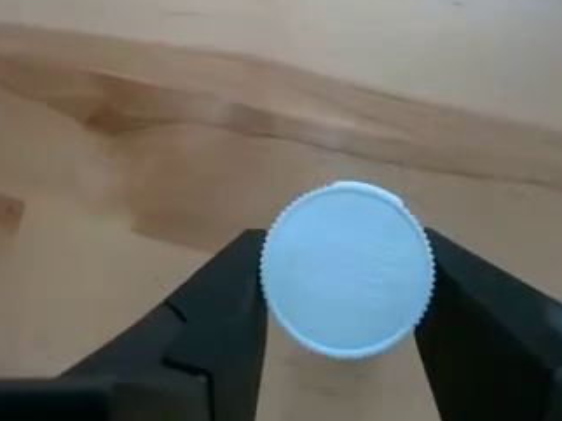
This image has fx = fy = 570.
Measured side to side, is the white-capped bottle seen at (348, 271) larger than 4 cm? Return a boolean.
false

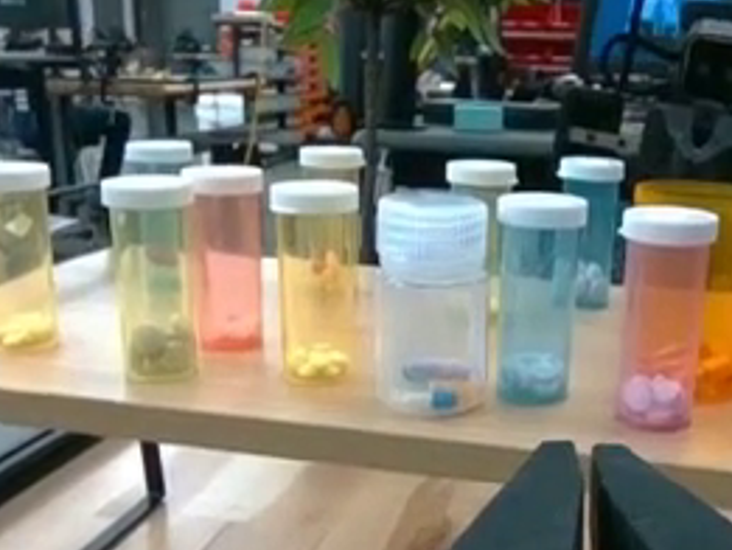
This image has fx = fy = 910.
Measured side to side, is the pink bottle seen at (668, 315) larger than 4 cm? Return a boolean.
false

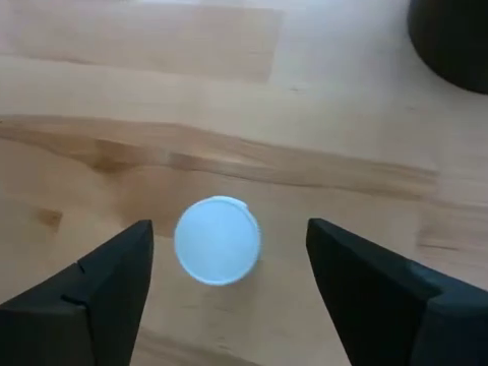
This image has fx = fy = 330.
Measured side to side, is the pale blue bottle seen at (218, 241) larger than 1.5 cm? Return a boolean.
true

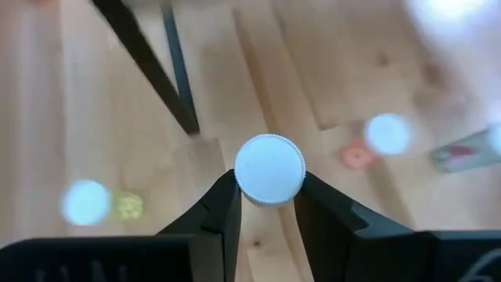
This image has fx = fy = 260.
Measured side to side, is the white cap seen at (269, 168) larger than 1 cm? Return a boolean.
true

